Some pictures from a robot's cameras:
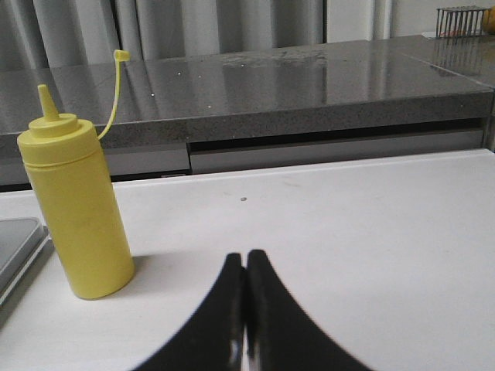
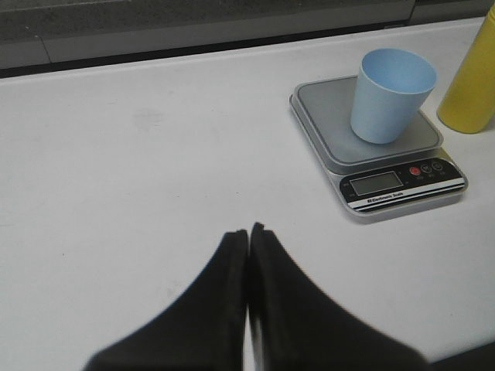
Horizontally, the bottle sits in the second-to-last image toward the left.
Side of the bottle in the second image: right.
